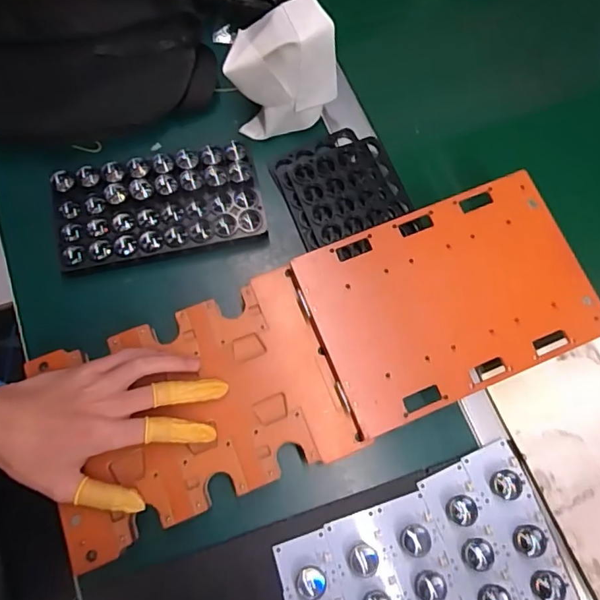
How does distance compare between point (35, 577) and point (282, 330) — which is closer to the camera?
point (282, 330)

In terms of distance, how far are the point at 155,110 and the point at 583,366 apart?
1.593ft

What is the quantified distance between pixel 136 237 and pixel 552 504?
1.430ft

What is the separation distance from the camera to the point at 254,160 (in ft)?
1.721

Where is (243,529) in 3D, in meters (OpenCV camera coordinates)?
(-0.047, 0.190, 0.432)

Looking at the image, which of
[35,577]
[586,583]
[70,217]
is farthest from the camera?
[35,577]

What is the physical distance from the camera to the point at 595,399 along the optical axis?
1.521 feet

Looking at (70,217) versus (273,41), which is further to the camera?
(70,217)

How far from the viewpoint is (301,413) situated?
1.395ft

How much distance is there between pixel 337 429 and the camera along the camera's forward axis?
421mm

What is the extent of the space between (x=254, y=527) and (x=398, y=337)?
0.198 m

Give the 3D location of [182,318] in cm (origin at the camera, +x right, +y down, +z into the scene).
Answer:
(-10.3, 1.6, 44.6)

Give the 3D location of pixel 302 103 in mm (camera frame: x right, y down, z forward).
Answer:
(2, -191, 488)

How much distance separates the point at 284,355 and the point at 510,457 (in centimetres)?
21.1

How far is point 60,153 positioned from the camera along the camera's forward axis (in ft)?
1.660

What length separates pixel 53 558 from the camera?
1.797ft

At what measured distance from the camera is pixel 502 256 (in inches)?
17.56

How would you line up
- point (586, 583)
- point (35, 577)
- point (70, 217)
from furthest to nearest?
1. point (35, 577)
2. point (70, 217)
3. point (586, 583)

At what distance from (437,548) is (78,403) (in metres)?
0.305

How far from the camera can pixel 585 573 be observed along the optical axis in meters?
0.421

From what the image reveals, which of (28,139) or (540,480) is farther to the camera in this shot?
(28,139)

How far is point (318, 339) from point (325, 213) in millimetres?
134

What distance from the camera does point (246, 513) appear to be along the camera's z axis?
17.28 inches
